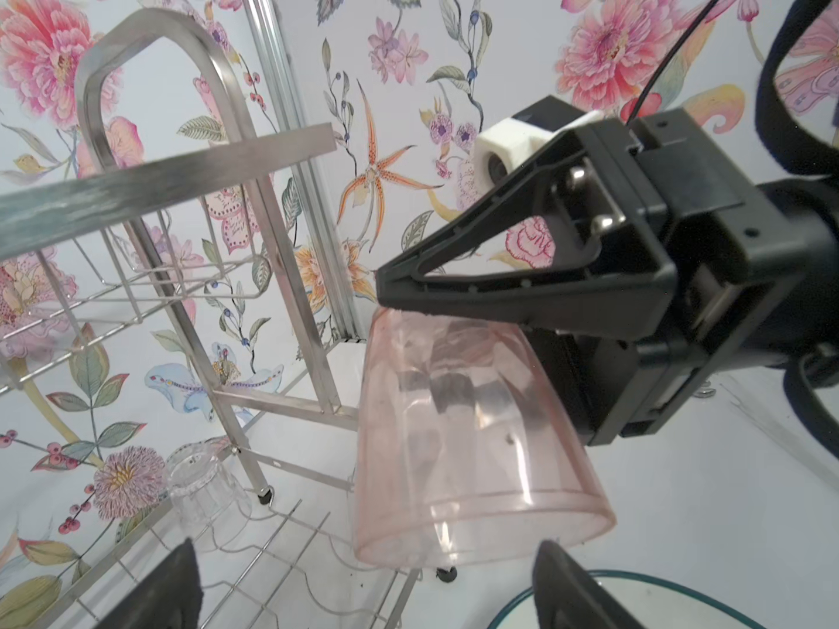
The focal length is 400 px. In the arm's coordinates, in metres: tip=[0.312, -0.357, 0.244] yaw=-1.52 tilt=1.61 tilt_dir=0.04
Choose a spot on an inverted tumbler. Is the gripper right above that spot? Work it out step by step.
Inverted tumbler: at (206, 486)
Spot straight below the gripper: below the picture
Gap right in the picture ≈ -0.172 m
Gap up in the picture ≈ 0.205 m
Picture right, in the arm's axes = (cos(yaw), sin(yaw)) = (cos(-1.52), sin(-1.52)) = (0.051, -0.999)
Picture up, in the arm's axes = (-sin(yaw), cos(yaw)) = (0.999, 0.051)
Move = gap right × picture right + gap up × picture up = -0.172 × (0.051, -0.999) + 0.205 × (0.999, 0.051) = (0.196, 0.182) m
New position = tip + move = (0.312, -0.357) + (0.196, 0.182) = (0.508, -0.175) m
Length of the move = √(0.196² + 0.182²) = 0.267 m
Lined up (within 0.02 m)? 0.267 ≥ 0.02, so no
